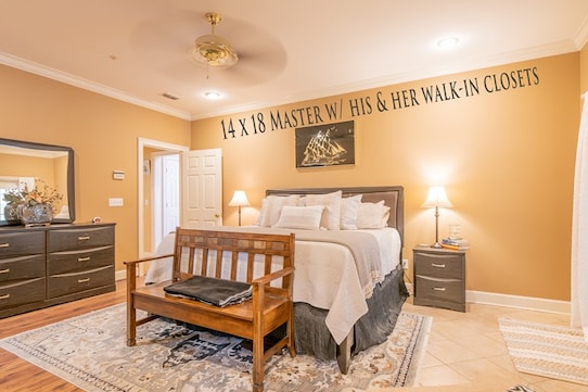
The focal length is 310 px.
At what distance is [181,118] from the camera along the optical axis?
219 inches

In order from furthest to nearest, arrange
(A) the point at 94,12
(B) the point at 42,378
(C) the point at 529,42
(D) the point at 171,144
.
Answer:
(D) the point at 171,144 → (C) the point at 529,42 → (A) the point at 94,12 → (B) the point at 42,378

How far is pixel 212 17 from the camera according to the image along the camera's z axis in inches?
106

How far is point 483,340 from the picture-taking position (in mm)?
2566

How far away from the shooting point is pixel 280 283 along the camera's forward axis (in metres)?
2.31

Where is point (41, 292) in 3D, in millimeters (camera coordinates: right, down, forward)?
(-2726, 1044, 3198)

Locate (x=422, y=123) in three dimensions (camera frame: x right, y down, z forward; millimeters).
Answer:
(1589, -897, 3857)

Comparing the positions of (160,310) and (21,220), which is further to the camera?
(21,220)

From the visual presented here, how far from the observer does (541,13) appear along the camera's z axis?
273 centimetres

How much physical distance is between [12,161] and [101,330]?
225cm

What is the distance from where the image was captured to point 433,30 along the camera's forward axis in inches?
117

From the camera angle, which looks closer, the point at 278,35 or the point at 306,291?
the point at 306,291

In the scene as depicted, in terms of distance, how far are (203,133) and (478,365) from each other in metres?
5.12

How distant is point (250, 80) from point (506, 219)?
3491 mm

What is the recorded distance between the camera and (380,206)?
3.76 m

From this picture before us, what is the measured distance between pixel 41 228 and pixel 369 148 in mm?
4015

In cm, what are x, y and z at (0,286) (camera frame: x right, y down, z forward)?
(-290, 89, 291)

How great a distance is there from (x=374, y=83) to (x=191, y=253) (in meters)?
3.17

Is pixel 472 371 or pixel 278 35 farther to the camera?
pixel 278 35

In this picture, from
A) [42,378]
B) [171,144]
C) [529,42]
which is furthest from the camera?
[171,144]

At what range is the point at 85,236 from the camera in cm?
363

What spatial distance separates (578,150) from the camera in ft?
9.30

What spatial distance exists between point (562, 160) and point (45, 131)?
5815 mm
